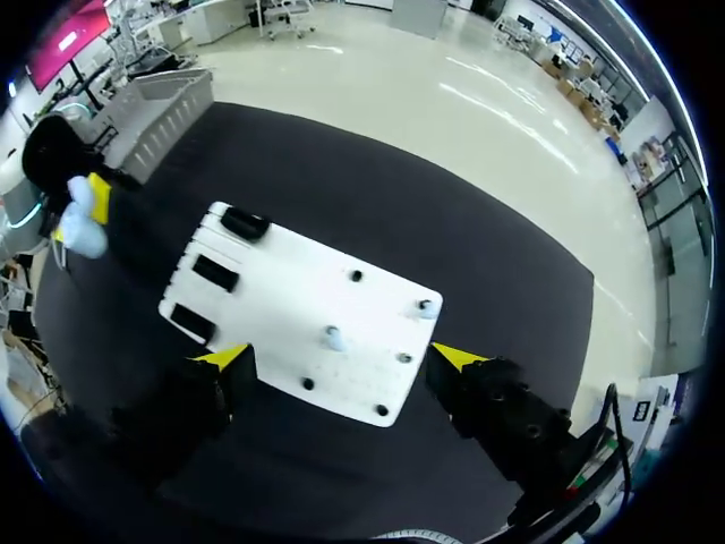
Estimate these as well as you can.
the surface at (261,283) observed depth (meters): 0.241
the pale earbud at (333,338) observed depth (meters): 0.221
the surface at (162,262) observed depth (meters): 0.239
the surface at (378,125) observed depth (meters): 0.334
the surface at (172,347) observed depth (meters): 0.213
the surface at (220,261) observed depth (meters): 0.243
